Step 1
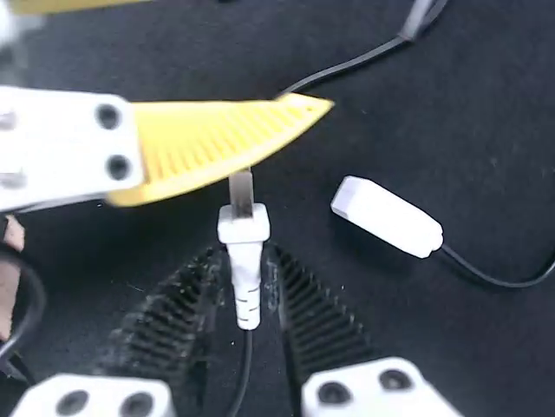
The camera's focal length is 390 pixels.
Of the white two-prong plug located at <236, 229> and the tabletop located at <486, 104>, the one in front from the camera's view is the white two-prong plug.
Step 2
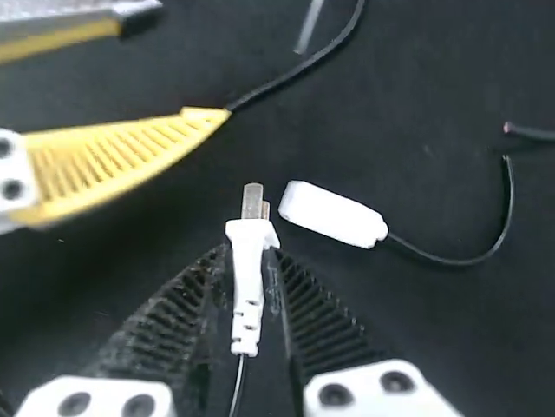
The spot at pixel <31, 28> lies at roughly 4.5 in from the camera.
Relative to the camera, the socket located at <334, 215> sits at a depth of 7.6 in.
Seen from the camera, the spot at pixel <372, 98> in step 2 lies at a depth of 8.7 in.
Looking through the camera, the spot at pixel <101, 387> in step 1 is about 2.9 in away.
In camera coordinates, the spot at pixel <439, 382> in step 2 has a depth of 9.2 in.
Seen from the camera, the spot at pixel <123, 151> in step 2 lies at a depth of 4.5 in.
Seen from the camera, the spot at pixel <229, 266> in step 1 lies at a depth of 4.9 in.
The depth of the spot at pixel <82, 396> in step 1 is 2.9 in.
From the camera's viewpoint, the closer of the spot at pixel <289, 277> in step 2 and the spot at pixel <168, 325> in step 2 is the spot at pixel <168, 325> in step 2.
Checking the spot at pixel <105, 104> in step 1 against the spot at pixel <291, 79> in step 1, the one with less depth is the spot at pixel <105, 104> in step 1.
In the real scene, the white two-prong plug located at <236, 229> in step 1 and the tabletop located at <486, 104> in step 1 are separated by 6.5 in, point to point.
